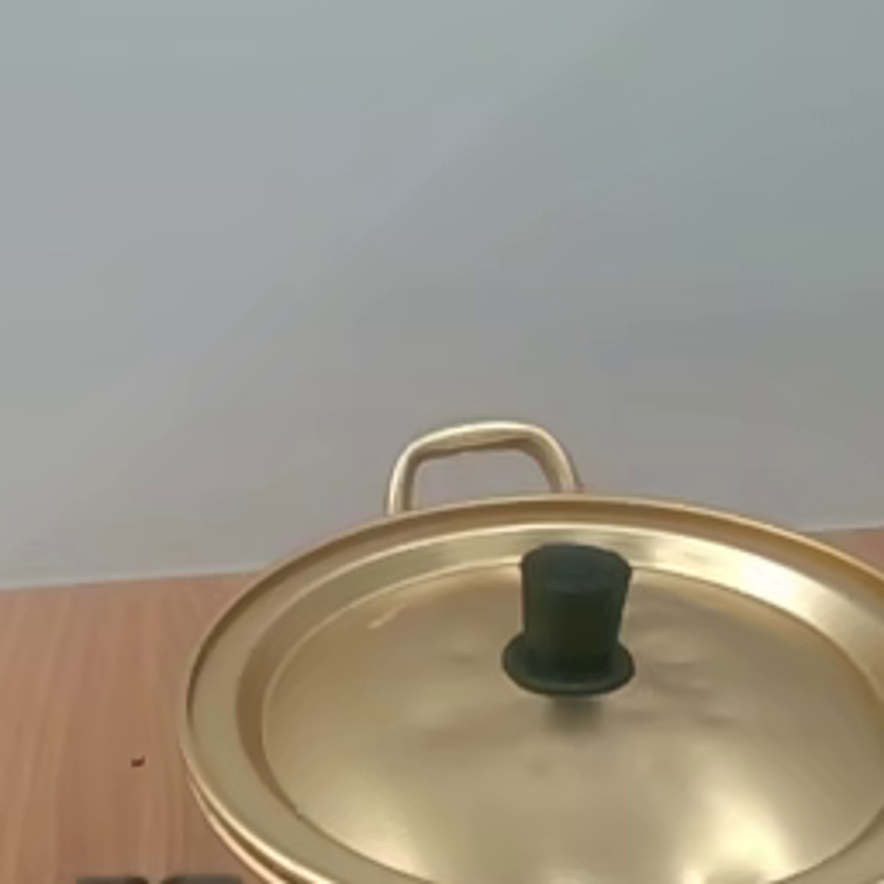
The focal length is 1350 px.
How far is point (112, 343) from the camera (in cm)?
45.8
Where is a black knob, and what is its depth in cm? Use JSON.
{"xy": [568, 650], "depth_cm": 28.3}
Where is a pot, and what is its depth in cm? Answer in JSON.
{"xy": [592, 778], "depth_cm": 26.3}
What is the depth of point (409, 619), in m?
0.32
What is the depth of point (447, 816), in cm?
26.0
